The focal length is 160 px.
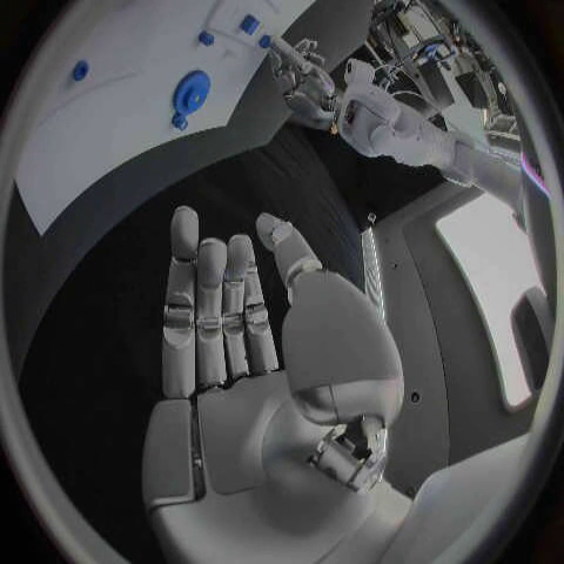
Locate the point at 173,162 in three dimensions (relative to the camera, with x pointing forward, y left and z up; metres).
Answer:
(0.244, 0.209, 0.191)

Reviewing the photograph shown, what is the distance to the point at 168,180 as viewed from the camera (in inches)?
10.69

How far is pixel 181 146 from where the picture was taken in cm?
23.0

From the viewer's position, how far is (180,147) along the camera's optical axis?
23.0cm

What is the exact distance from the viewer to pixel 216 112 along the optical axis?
8.97 inches

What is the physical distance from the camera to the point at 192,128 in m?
0.210

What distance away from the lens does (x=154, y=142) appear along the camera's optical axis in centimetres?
16.0

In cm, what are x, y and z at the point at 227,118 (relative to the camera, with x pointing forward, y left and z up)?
(27.1, 11.1, 29.1)

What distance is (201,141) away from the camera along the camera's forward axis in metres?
0.275

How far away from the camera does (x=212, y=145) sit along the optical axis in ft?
1.059

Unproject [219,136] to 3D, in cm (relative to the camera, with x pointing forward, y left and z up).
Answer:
(31.8, 14.5, 28.9)

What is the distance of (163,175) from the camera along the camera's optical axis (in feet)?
0.809

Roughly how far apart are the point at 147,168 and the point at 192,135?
102mm
